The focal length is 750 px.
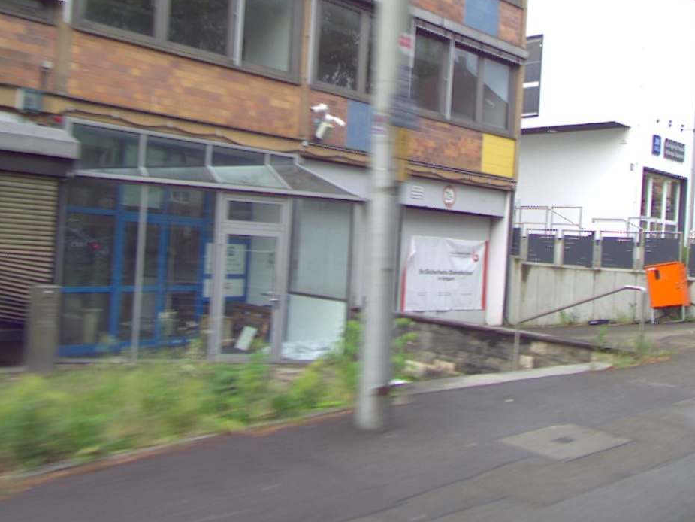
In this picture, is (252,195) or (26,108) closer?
(26,108)

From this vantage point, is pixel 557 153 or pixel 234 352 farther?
pixel 557 153

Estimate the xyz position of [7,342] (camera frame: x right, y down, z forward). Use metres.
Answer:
(-5.01, 1.16, 10.72)

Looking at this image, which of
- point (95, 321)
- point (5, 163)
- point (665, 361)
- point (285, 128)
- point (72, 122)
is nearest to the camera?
point (665, 361)

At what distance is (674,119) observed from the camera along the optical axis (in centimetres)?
2605

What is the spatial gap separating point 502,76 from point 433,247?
16.5ft

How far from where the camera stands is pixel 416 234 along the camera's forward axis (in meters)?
17.9

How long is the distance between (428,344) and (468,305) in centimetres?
774

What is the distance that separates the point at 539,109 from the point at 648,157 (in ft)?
12.2

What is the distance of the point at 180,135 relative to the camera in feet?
40.9

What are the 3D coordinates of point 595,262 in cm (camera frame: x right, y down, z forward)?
(587, 3, 1828)

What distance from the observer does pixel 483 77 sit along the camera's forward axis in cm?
2015

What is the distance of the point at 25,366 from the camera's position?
9.92m

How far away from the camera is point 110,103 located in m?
11.6

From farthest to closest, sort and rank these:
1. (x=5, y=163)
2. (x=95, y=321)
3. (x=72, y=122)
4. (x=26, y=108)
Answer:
1. (x=95, y=321)
2. (x=72, y=122)
3. (x=26, y=108)
4. (x=5, y=163)

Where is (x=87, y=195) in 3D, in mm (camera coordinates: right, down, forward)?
(-3999, -971, 11177)

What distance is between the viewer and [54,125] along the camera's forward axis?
1100 centimetres

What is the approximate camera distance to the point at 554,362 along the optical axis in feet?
33.8

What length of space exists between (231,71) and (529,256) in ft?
32.1

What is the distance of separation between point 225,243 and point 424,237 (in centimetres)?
551

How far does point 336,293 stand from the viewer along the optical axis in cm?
1603

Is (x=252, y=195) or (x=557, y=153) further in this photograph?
(x=557, y=153)

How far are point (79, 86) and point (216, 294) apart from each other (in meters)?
4.90
